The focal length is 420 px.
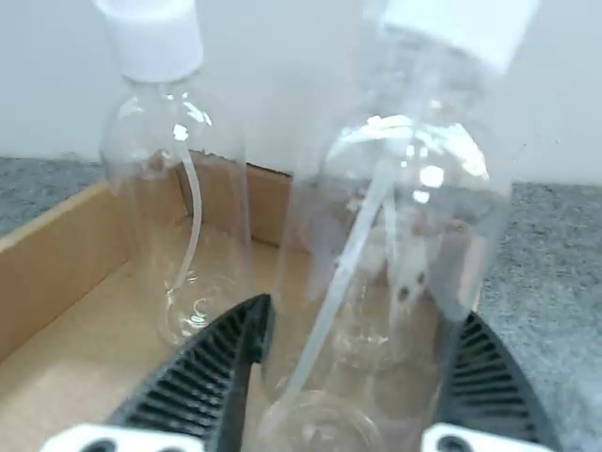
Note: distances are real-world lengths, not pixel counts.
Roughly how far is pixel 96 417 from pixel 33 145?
0.683 ft

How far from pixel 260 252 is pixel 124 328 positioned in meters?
0.07

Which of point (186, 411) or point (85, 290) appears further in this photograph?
point (85, 290)

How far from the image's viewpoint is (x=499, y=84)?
228 millimetres

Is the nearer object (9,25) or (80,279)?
(80,279)

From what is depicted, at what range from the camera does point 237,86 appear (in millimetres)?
241

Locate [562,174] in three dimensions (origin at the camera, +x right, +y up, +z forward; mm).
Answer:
(150, 31, 255)

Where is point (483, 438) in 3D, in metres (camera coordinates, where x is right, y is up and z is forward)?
(0.031, -0.038, 0.076)

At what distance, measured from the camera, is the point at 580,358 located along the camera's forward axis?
16.1cm

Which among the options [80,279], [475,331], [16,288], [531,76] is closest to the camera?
[475,331]

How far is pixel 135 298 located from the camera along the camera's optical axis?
0.594ft

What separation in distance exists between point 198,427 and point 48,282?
115 millimetres

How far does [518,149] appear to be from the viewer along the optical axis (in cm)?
24.9

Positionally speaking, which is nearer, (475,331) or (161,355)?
(475,331)

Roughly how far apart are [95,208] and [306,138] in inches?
4.99

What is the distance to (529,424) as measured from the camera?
0.08 m

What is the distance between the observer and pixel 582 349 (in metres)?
0.16

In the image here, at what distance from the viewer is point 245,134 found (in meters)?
0.26

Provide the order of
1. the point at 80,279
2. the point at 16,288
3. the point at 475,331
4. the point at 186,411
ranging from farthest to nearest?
1. the point at 80,279
2. the point at 16,288
3. the point at 475,331
4. the point at 186,411

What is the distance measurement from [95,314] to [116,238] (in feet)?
0.11

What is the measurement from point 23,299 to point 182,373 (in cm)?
10.3

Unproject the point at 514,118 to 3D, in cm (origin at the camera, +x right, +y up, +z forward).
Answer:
(11.3, 6.1, 23.9)

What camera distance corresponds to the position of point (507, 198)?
24.2cm
